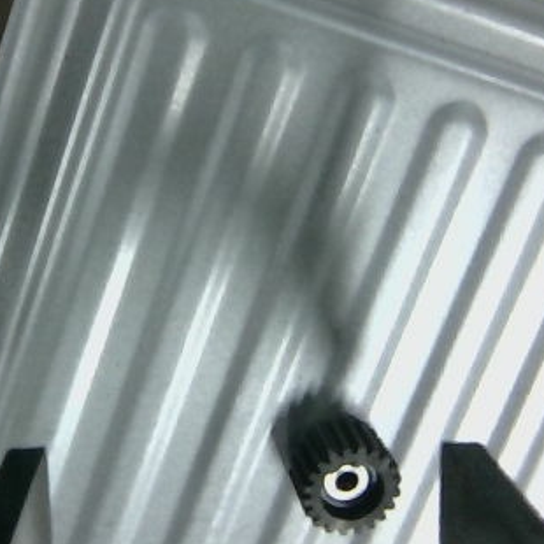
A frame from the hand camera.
The real-world width of the small black bearing gear at [343, 469] is close to 0.02 m.
